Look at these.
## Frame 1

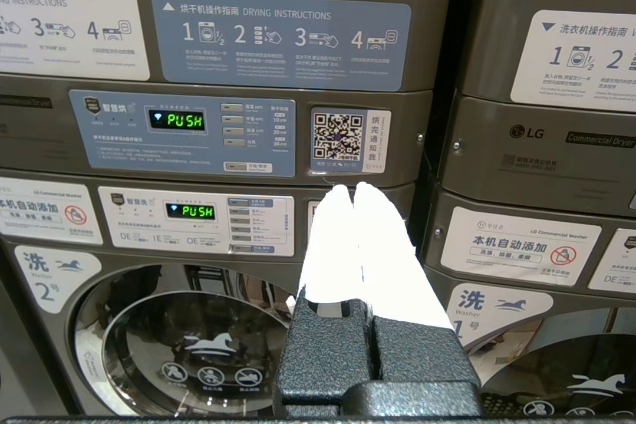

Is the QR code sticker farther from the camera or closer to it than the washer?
closer
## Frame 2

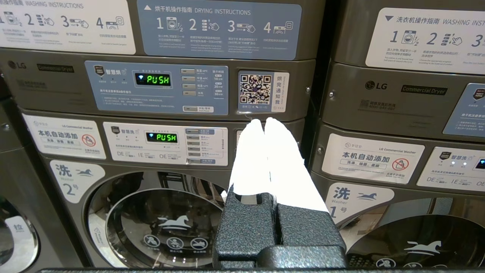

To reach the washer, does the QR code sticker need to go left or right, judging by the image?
right
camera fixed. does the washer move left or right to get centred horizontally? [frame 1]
right
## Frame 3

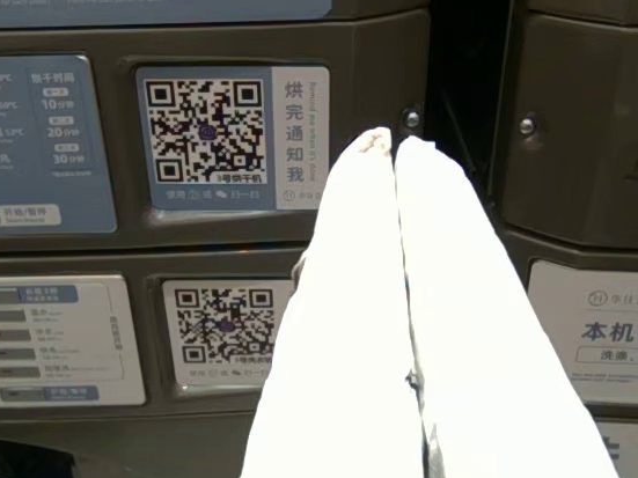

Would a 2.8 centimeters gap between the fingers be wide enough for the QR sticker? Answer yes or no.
no
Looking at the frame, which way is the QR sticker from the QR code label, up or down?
up
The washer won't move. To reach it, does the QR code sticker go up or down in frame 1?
down
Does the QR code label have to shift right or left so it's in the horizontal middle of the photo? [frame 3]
right
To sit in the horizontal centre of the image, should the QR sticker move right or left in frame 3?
right
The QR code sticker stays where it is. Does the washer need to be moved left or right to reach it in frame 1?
right
